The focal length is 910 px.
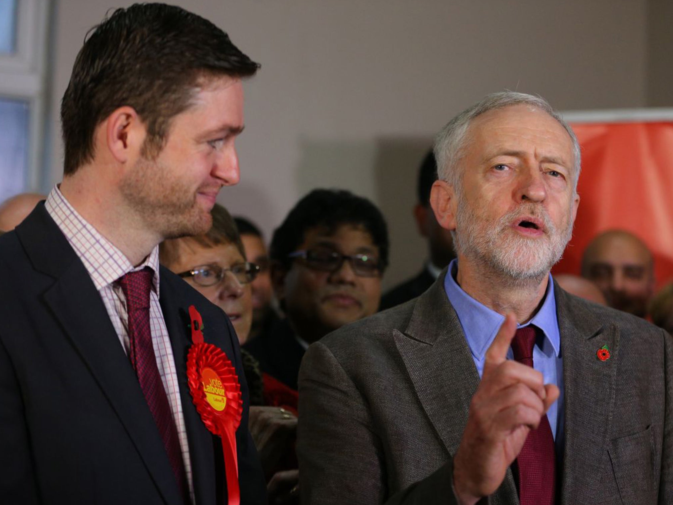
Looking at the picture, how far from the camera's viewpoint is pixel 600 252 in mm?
4501

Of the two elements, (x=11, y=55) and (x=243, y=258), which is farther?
(x=11, y=55)

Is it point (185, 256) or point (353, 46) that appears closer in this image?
point (185, 256)

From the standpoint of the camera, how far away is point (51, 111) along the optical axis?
15.7 ft

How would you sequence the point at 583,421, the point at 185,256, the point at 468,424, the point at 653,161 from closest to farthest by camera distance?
the point at 468,424, the point at 583,421, the point at 185,256, the point at 653,161

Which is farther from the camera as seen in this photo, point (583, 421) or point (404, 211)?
point (404, 211)

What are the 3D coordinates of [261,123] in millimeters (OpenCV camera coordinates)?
(-430, -738, 5204)

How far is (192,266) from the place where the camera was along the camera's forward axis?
2.74 meters

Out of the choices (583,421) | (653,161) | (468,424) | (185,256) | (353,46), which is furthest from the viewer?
(353,46)

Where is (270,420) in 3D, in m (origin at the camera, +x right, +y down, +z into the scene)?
(-0.17, 0.43, 2.33)

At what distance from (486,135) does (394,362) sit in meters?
0.60

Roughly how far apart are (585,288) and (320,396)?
88.6 inches

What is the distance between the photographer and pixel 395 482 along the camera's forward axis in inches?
75.0

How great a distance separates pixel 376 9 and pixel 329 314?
8.46ft

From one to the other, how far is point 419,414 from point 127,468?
68 cm

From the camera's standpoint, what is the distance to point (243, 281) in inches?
111

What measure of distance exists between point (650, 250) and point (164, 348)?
3.38 meters

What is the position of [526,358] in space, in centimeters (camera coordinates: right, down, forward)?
(43, 24, 206)

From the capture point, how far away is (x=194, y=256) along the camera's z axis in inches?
109

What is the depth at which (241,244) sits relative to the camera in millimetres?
2907

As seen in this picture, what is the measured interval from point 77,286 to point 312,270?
6.63 feet

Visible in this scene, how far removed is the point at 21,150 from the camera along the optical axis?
4789 mm

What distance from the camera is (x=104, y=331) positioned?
1.61m
